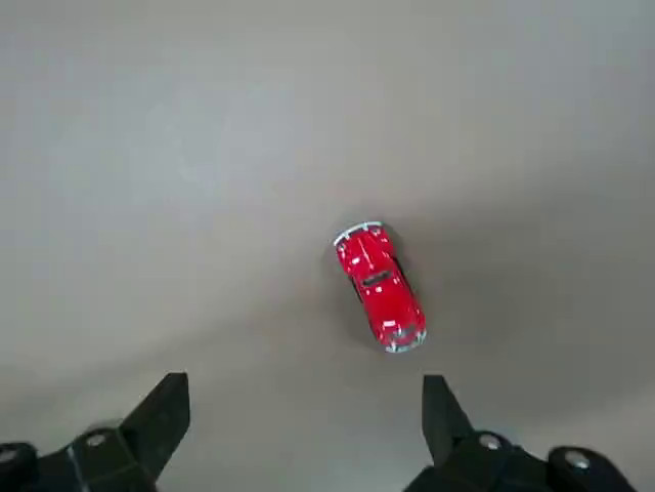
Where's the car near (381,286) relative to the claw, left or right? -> right
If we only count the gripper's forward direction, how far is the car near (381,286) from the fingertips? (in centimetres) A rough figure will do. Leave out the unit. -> 17
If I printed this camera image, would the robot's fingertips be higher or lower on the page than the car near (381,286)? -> lower
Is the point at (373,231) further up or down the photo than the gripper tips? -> up
